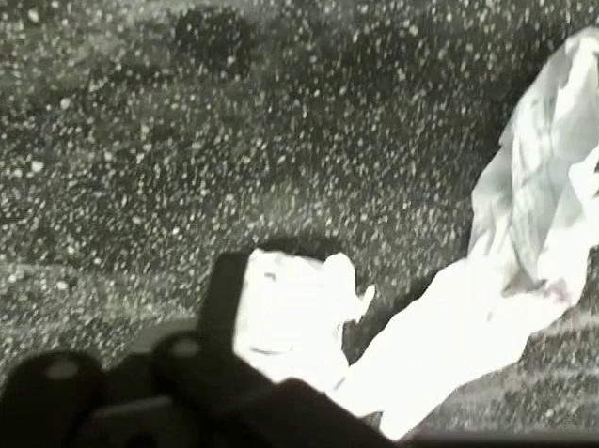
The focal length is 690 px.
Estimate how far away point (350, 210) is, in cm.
34.4
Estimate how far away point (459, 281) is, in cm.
36.5
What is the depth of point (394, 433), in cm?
39.6
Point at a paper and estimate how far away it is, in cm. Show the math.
Position in the image: (500, 294)
Edges: (473, 218), (582, 289)
Span in pixels = √((582 − 473)² + (289 − 218)²) = 130 px
Physical span ≈ 6.1 cm
Distance from the camera = focal length × physical span / span in pixels = 690 × 6.1 / 130 = 32.4 cm
